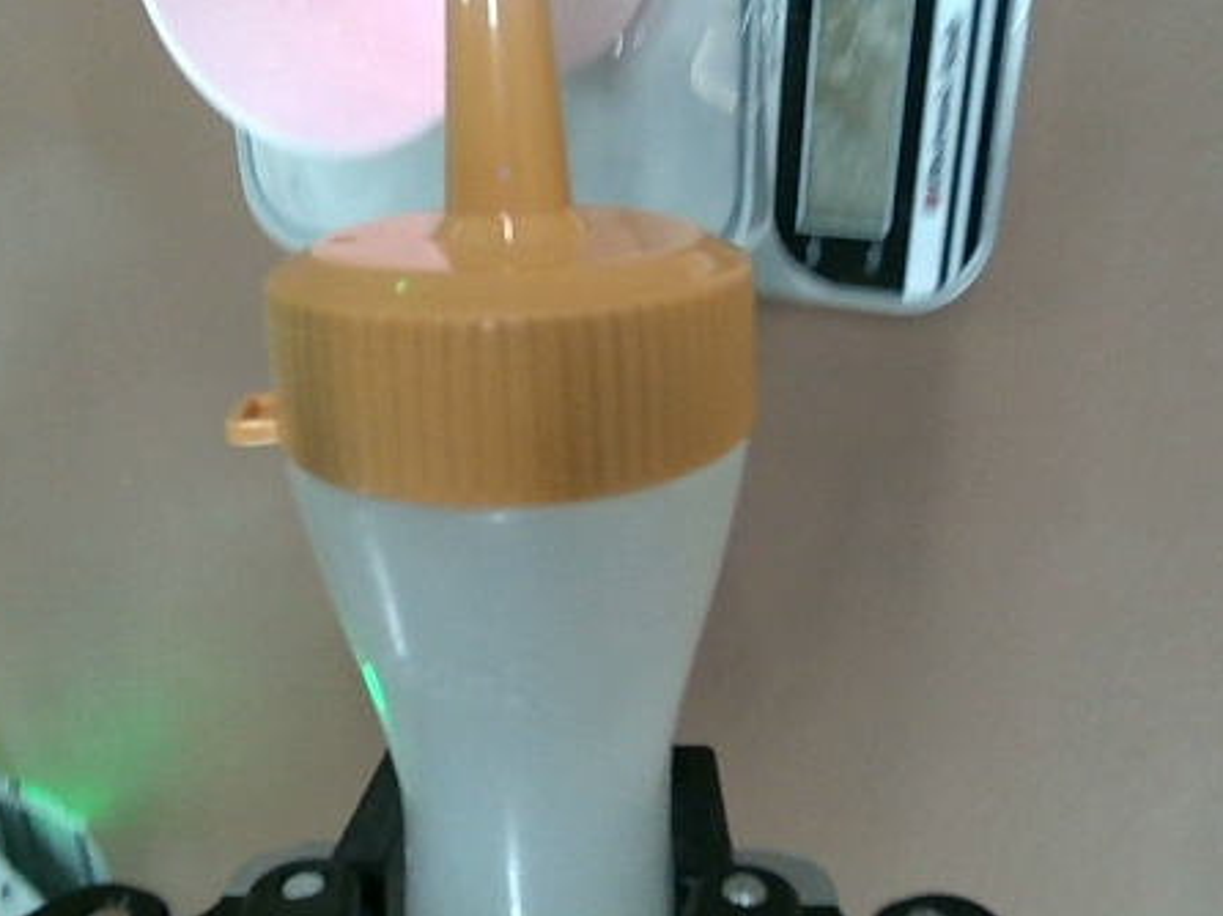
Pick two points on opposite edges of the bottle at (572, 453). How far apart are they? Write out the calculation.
True span ≈ 3.9 cm
Edges: (289, 453), (741, 453)
Apparent span = 741 − 289 = 452 px
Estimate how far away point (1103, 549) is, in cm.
27.3
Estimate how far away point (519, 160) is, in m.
0.091
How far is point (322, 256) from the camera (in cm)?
9.0
